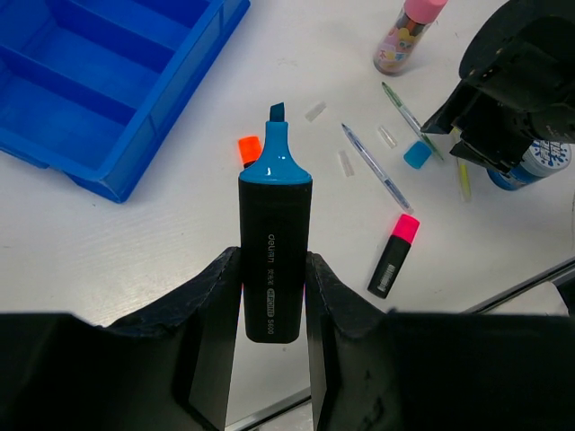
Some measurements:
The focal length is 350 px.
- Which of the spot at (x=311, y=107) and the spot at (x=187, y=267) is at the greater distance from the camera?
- That would be the spot at (x=311, y=107).
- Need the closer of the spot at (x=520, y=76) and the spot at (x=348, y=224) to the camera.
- That would be the spot at (x=520, y=76).
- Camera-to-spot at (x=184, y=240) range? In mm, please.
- Approximately 389 millimetres.
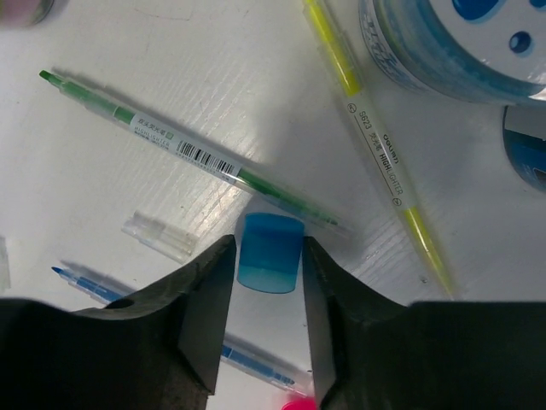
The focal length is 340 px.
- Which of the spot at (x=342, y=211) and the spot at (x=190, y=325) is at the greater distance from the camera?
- That would be the spot at (x=342, y=211).
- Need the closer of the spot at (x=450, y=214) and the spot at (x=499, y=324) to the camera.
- That would be the spot at (x=499, y=324).
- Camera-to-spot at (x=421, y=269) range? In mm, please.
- Approximately 143 millimetres.
